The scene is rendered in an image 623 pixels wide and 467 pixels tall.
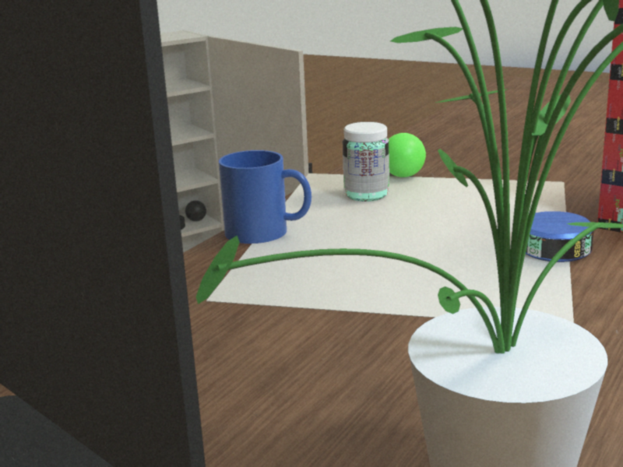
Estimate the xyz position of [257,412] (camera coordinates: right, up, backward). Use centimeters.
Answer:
(-4.6, -15.3, -74.7)

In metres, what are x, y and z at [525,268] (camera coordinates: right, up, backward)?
(0.245, -0.040, -1.000)

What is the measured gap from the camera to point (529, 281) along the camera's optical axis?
96.6cm

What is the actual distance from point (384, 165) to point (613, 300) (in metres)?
0.410

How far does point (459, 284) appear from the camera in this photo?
21.68 inches

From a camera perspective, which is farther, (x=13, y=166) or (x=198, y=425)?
(x=13, y=166)

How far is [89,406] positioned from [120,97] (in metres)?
0.189

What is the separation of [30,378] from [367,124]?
0.802 meters

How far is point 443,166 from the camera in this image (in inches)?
54.17

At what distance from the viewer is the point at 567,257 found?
100.4 centimetres

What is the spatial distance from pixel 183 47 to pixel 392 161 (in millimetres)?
1507

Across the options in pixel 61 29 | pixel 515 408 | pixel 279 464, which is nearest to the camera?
pixel 61 29

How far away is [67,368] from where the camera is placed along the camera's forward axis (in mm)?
472

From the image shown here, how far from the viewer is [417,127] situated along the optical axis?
1.611 m

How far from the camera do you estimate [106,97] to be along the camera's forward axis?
36.4 centimetres

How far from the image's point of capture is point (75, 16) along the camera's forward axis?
0.363m

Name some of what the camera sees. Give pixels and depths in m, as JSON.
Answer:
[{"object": "mug", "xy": [258, 195], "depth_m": 1.083}, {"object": "jar", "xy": [366, 161], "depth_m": 1.208}, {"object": "can", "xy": [557, 235], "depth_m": 0.998}, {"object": "ball", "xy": [406, 155], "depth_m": 1.292}]

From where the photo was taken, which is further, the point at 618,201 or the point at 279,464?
the point at 618,201
